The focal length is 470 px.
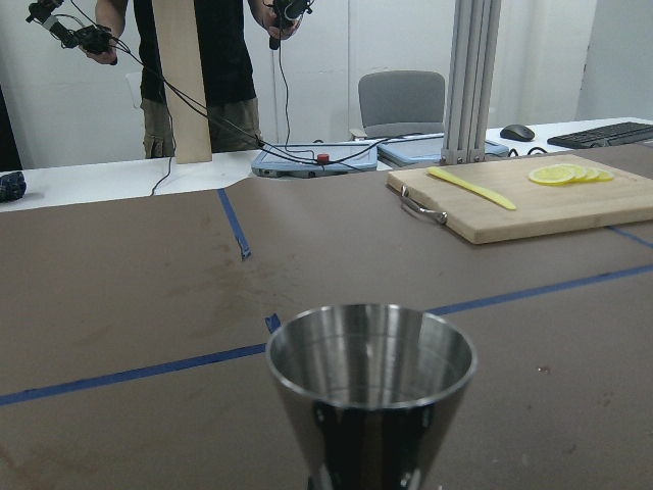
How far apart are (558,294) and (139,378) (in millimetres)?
339

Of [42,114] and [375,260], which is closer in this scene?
[375,260]

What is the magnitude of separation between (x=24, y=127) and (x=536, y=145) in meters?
2.175

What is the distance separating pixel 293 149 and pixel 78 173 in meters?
0.542

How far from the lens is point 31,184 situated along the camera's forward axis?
3.639 ft

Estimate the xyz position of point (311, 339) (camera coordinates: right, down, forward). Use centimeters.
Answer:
(-0.5, 3.2, 16.8)

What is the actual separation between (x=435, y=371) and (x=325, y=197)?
1.652 feet

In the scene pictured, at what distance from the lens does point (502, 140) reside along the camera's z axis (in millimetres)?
1437

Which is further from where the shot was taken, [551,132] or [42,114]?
[42,114]

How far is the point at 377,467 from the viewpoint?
0.436ft

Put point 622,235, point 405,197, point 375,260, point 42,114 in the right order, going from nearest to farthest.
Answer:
point 375,260, point 622,235, point 405,197, point 42,114

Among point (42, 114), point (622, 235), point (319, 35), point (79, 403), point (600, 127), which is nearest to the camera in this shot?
point (79, 403)

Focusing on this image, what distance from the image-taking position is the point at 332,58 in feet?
8.407

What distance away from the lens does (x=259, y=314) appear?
15.16 inches

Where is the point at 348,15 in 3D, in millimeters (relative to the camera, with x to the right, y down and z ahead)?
(113, -1223, 2500)

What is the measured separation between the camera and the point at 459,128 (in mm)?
748

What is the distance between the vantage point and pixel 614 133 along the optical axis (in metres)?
1.414

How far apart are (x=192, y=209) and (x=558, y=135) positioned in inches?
50.60

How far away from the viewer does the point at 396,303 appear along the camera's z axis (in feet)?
1.302

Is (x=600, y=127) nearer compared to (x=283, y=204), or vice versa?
(x=283, y=204)

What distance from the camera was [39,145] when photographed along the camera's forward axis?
223.6 cm

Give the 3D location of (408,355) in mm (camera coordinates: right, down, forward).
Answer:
(29, 38, 168)

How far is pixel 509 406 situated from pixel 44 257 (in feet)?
1.516
